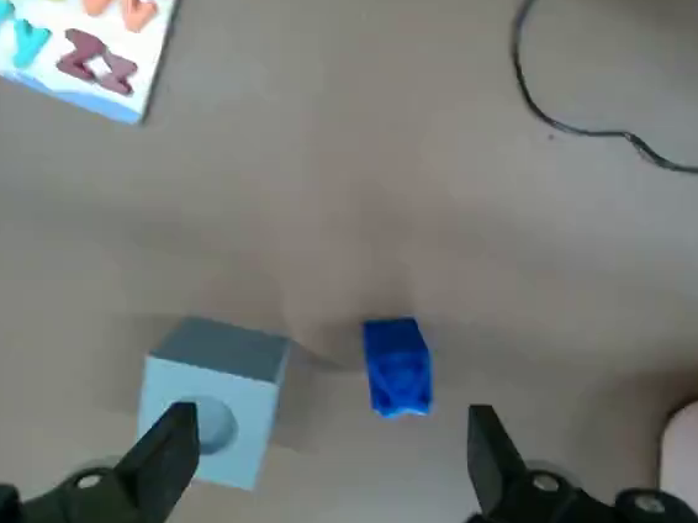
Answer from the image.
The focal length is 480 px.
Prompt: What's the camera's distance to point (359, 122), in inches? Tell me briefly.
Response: About 14.5 inches from the camera.

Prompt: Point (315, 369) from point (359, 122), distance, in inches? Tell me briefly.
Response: Around 8.3 inches.

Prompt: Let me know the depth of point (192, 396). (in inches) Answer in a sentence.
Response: It's 13.3 inches away.

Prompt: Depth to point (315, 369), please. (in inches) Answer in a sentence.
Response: Its depth is about 16.5 inches.

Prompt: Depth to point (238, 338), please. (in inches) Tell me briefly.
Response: Estimated at 15.2 inches.

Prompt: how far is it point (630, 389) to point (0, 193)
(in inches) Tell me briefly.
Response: Estimated: 22.0 inches.

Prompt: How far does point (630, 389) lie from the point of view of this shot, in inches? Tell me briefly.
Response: About 17.0 inches.

